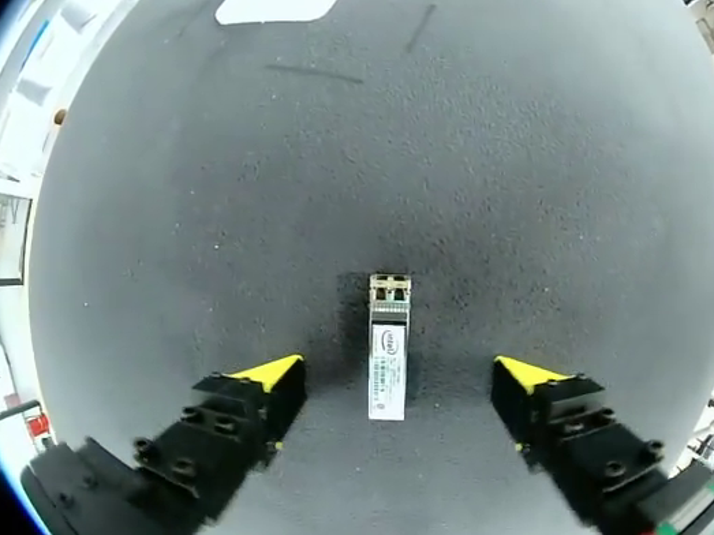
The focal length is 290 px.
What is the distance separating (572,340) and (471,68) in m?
0.131

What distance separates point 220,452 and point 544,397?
89 millimetres

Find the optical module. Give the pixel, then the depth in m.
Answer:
[388, 347], 0.097 m

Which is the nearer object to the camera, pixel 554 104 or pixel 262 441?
pixel 262 441

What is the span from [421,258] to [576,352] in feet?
0.274

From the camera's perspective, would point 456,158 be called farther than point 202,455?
Yes

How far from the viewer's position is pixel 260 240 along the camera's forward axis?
11.2 cm

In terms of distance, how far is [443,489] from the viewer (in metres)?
0.102

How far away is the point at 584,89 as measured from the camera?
0.092 meters

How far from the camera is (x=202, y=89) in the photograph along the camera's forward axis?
0.118 m

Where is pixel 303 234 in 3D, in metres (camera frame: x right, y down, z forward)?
(-0.021, -0.013, 0.109)

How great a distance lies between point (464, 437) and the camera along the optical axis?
0.332ft

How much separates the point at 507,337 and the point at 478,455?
2.27 inches

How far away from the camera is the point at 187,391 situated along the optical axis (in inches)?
4.62

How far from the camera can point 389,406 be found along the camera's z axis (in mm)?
98

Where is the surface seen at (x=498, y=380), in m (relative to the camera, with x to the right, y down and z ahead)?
(0.053, 0.044, 0.094)

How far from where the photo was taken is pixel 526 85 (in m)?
0.097
